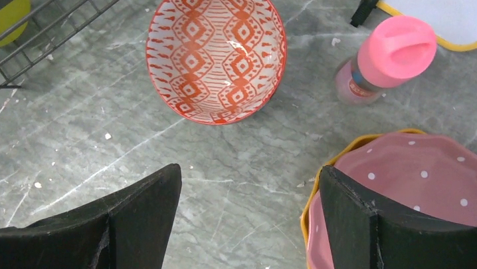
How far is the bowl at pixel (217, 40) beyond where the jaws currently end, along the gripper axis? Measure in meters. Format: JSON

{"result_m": 0.163}

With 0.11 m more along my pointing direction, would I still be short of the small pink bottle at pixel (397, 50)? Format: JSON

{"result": false}

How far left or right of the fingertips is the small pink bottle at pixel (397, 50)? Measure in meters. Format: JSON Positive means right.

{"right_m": 0.090}

